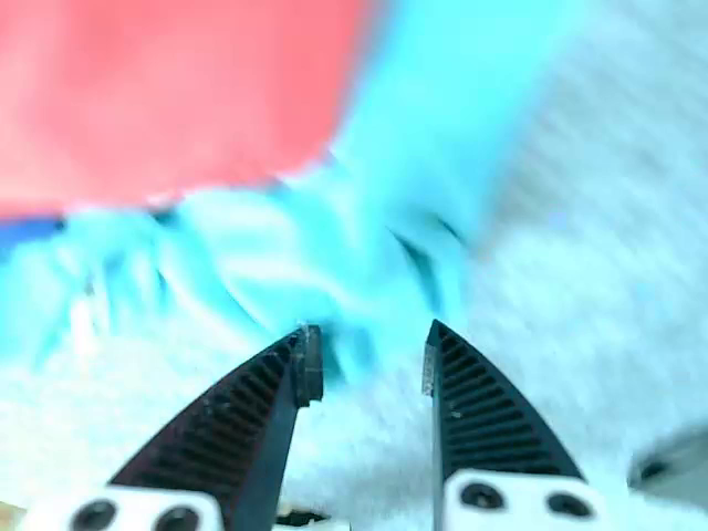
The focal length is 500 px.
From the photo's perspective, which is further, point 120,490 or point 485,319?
point 485,319

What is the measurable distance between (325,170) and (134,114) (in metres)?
0.051

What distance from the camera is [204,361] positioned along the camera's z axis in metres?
0.193

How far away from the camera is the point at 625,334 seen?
18.0 centimetres

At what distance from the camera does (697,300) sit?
0.168m

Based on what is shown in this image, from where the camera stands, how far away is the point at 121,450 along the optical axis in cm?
23.5

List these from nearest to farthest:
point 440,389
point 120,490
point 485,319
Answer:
1. point 120,490
2. point 440,389
3. point 485,319

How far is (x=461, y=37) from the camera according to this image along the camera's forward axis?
0.116 metres

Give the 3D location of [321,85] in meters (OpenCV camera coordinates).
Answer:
(-0.005, -0.043, 0.124)

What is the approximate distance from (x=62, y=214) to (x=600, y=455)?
240mm

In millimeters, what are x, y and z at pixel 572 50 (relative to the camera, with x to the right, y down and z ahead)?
(53, -48, 117)

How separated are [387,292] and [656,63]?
0.096 meters

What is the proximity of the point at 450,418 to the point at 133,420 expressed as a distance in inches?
6.77

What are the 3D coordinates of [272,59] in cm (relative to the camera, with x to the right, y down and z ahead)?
(-1.6, -4.8, 12.0)

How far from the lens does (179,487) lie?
80 mm

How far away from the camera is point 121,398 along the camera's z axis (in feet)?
0.689

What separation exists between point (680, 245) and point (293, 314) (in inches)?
4.81

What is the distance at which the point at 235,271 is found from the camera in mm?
163

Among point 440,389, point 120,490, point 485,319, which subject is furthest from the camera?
point 485,319

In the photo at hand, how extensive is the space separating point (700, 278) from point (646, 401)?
69 mm

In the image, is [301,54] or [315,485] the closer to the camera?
[301,54]

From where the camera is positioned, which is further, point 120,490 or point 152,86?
point 152,86

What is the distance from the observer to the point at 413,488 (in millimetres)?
252
